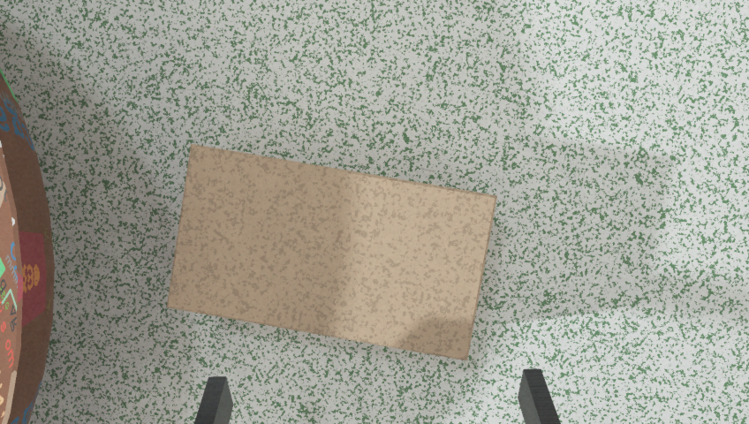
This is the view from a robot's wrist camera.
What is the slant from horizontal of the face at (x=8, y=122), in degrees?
81
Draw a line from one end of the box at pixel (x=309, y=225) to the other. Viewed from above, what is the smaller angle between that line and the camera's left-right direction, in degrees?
10
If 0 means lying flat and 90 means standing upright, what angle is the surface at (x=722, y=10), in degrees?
0
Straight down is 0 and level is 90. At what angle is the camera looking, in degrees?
3
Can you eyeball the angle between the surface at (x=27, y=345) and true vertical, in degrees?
9
